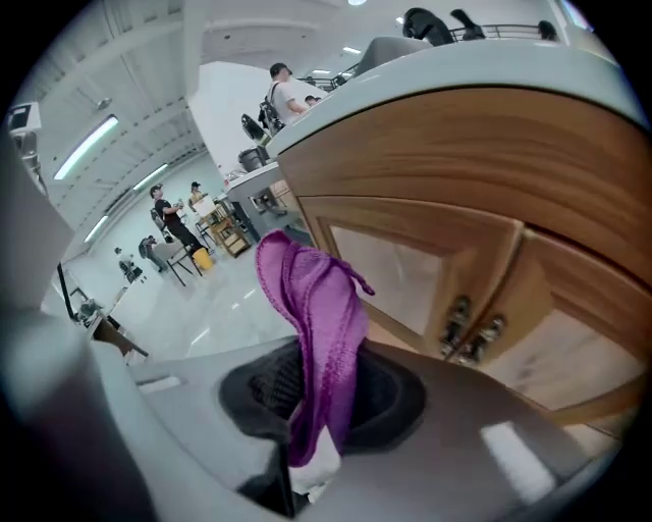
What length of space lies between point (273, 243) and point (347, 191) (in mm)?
108

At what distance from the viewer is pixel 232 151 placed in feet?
7.245

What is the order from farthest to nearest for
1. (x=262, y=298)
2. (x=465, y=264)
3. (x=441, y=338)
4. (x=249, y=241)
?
(x=249, y=241), (x=262, y=298), (x=441, y=338), (x=465, y=264)

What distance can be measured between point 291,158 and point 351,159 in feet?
0.374

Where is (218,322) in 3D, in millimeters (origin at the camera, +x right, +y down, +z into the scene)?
(-947, 554, 1127)

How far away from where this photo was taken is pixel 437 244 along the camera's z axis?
4.79 inches

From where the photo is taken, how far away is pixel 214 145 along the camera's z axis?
194.7 centimetres

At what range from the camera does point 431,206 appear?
4.22 inches

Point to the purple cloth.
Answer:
[318,316]

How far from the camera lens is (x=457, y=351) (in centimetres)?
16.4

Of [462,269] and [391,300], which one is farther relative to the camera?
[391,300]

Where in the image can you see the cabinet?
(480,295)

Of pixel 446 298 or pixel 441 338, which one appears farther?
pixel 441 338

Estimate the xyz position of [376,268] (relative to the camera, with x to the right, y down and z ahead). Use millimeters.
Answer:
(74, 14, 223)

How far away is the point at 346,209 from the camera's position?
0.632 feet

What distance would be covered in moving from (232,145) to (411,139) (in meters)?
3.384

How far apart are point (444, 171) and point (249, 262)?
6.294 feet

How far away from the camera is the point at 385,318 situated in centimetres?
30.0

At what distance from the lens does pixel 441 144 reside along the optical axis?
0.240 ft
